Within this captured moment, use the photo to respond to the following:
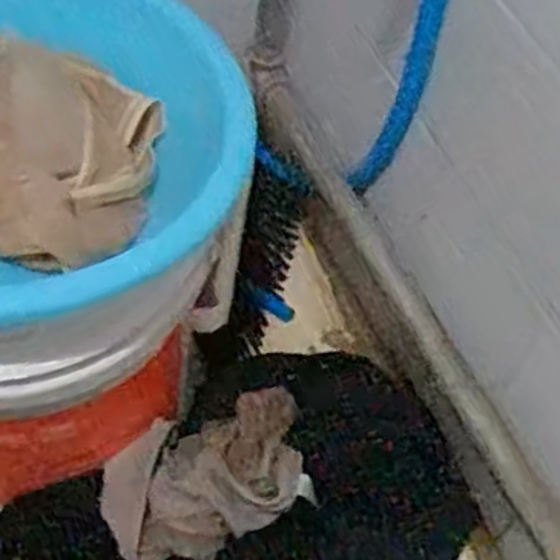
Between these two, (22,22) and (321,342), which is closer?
(22,22)

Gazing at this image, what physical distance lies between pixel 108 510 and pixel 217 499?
0.09m

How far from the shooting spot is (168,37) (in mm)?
736

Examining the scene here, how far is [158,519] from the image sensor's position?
76.6 centimetres

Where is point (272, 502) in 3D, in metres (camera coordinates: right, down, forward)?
(-0.007, 0.181, 0.779)

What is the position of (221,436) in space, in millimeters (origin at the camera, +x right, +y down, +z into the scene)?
(-51, 137, 831)

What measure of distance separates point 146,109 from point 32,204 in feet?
0.40

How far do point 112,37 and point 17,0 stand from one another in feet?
0.25

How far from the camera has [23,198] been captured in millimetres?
630

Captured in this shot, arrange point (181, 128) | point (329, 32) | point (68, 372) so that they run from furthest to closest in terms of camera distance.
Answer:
point (329, 32) > point (181, 128) > point (68, 372)

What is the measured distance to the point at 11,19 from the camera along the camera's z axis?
717mm

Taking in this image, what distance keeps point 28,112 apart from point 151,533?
348 mm

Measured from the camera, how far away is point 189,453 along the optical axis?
81.4 centimetres

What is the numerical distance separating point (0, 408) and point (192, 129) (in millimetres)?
276

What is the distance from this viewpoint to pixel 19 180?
634 millimetres

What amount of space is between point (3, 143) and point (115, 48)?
141 millimetres

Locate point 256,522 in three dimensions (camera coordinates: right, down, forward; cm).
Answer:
(-1.9, 19.9, 78.3)

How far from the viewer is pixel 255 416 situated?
860 mm

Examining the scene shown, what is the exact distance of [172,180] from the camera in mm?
778

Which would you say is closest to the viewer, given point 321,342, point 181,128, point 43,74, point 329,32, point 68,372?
point 68,372

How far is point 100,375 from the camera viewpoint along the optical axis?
62.6 centimetres

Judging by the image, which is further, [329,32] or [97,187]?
[329,32]

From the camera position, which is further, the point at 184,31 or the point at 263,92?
the point at 263,92
